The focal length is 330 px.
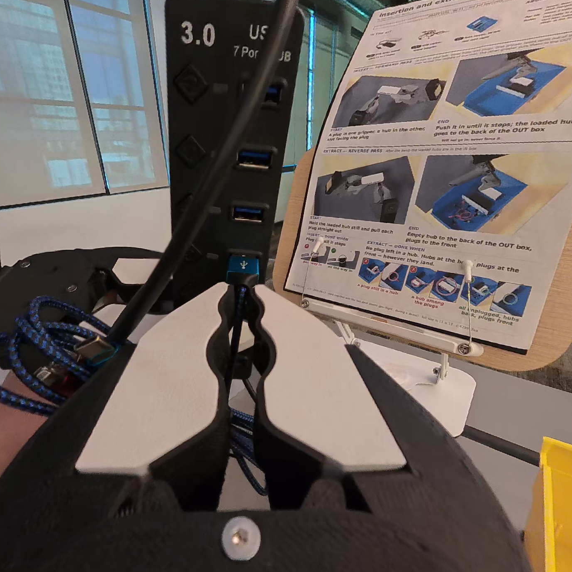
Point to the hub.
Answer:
[218, 132]

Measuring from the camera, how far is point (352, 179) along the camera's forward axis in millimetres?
460

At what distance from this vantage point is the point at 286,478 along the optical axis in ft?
0.232

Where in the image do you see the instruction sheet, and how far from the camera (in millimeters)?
[451, 166], 403 millimeters

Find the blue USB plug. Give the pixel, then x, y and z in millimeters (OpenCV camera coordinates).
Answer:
[242,269], at (-20, -7, 148)

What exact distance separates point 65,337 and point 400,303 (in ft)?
1.181

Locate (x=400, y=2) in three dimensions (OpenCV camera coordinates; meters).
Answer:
(1.508, -3.845, 5.061)

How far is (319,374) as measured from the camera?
86 mm

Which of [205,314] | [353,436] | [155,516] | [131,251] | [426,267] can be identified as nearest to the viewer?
[155,516]

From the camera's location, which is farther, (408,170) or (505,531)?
(408,170)

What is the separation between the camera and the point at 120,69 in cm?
283.7

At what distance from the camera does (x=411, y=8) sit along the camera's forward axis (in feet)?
1.664

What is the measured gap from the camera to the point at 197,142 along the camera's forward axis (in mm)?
121

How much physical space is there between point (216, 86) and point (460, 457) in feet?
0.400

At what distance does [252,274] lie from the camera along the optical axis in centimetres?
14.8

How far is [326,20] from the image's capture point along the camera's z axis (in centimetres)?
528.7

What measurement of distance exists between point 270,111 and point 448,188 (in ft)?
1.113

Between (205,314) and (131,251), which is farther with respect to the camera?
(131,251)

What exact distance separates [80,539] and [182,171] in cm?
11.6

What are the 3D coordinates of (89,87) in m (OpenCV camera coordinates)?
(-1.610, -1.604, 2.644)
